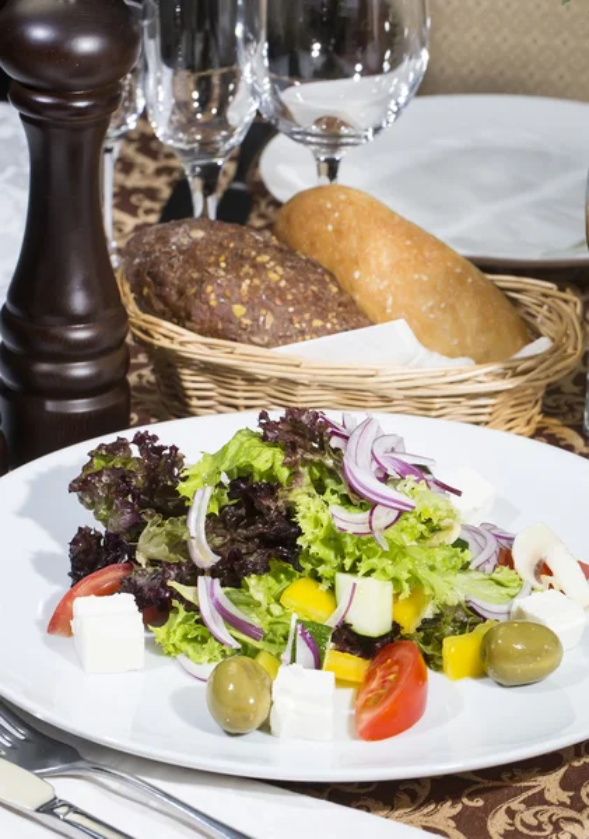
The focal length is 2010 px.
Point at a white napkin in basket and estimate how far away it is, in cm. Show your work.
Location: (386, 348)
Endpoints: (274, 348), (549, 348)
Size in pixels = 549 − 274 = 275 px
True size ≈ 14.3 cm
Depth = focal length × true size ÷ size in pixels = 2010 × 14.3 ÷ 275 = 104.5 cm
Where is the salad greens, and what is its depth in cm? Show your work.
Location: (272, 539)
Endpoints: (70, 488), (519, 581)
Size in pixels = √((519 − 70)² + (581 − 488)²) = 459 px
True size ≈ 19.2 cm
Depth = focal length × true size ÷ size in pixels = 2010 × 19.2 ÷ 459 = 84.1 cm
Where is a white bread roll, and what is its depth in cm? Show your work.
Location: (403, 271)
Endpoints: (288, 202), (521, 347)
Size in pixels = √((521 − 288)² + (347 − 202)²) = 274 px
True size ≈ 15.3 cm
Depth = focal length × true size ÷ size in pixels = 2010 × 15.3 ÷ 274 = 112.2 cm
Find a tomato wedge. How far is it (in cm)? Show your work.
Location: (392, 692)
Endpoints: (372, 739), (413, 642)
Size in pixels = √((413 − 372)² + (739 − 642)²) = 105 px
True size ≈ 4.0 cm
Depth = focal length × true size ÷ size in pixels = 2010 × 4.0 ÷ 105 = 76.6 cm
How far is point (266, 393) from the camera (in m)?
1.011
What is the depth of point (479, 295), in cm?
111.7
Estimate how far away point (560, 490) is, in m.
0.941
